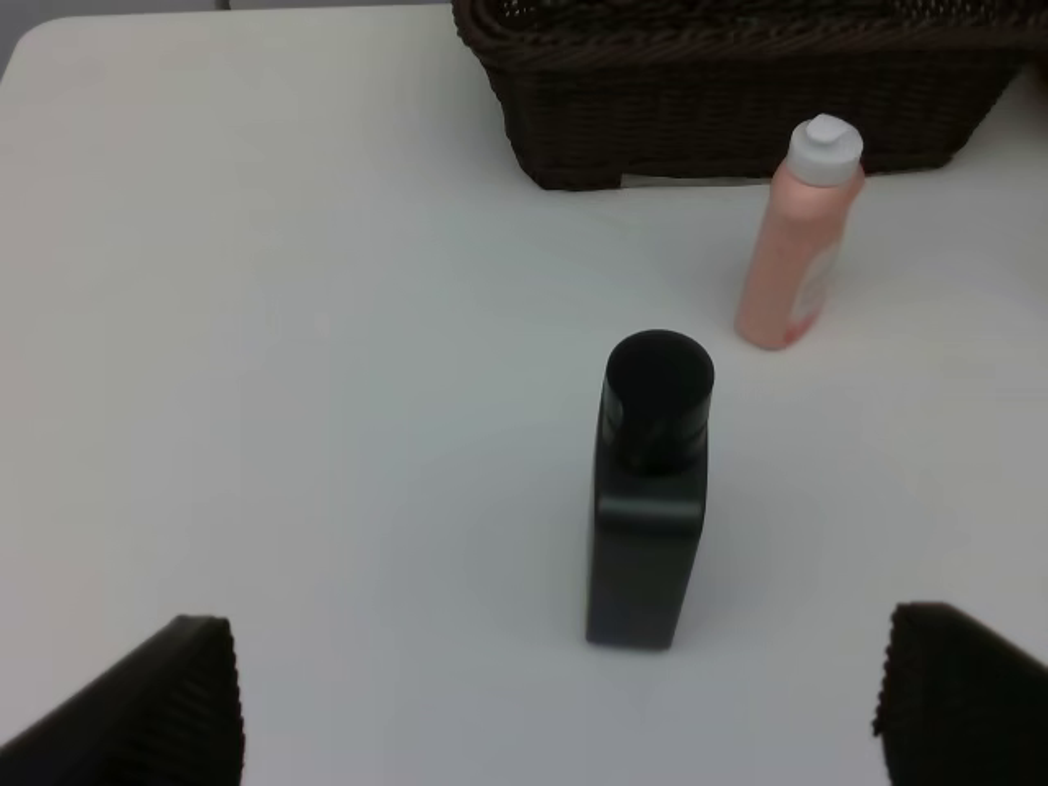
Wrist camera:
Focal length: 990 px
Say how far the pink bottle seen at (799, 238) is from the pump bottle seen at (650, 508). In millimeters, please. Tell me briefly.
Approximately 164 mm.
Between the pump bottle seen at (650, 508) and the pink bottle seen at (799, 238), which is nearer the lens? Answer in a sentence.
That would be the pump bottle.
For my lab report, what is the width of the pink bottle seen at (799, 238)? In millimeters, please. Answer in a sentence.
I'd estimate 33 mm.
